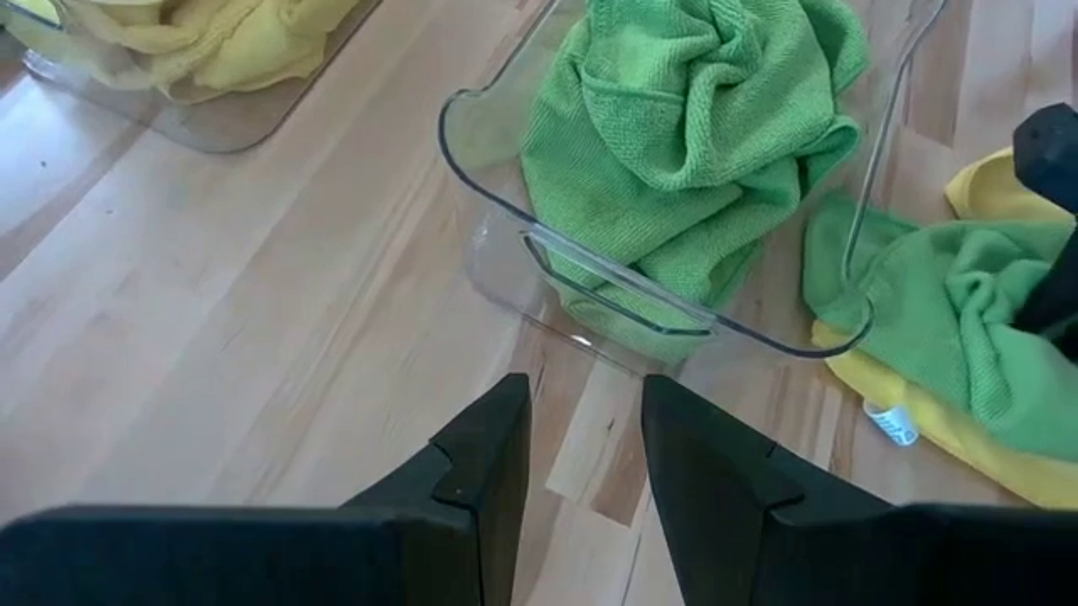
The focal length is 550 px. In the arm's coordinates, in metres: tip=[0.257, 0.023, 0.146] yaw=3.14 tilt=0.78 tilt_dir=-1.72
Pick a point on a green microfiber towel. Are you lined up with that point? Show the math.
Green microfiber towel: pixel (949, 276)
Spot straight below the gripper: (518, 487)
Offset right in the picture ≈ 0.235 m
Offset up in the picture ≈ 0.110 m
Picture right, in the arm's axes = (cos(yaw), sin(yaw)) = (cos(3.14), sin(3.14)) = (-1.000, 0.002)
Picture up, in the arm's axes = (-sin(yaw), cos(yaw)) = (-0.002, -1.000)
Move = offset right × picture right + offset up × picture up = 0.235 × (-1.000, 0.002) + 0.110 × (-0.002, -1.000) = (-0.235, -0.110) m
Target = tip + move = (0.257, 0.023) + (-0.235, -0.110) = (0.022, -0.087) m
Length of the move = √((-0.235)² + (-0.110)²) = 0.259 m
Lined up (within 0.02 m)? 0.259 ≥ 0.02, so no
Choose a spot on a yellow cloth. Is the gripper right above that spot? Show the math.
Yellow cloth: pixel (986, 192)
Spot straight below the gripper: (518, 487)
Offset right in the picture ≈ 0.299 m
Offset up in the picture ≈ 0.182 m
Picture right, in the arm's axes = (cos(yaw), sin(yaw)) = (cos(3.14), sin(3.14)) = (-1.000, 0.002)
Picture up, in the arm's axes = (-sin(yaw), cos(yaw)) = (-0.002, -1.000)
Move = offset right × picture right + offset up × picture up = 0.299 × (-1.000, 0.002) + 0.182 × (-0.002, -1.000) = (-0.299, -0.181) m
Target = tip + move = (0.257, 0.023) + (-0.299, -0.181) = (-0.042, -0.158) m
Length of the move = √((-0.299)² + (-0.181)²) = 0.350 m
Lined up (within 0.02 m)? 0.350 ≥ 0.02, so no
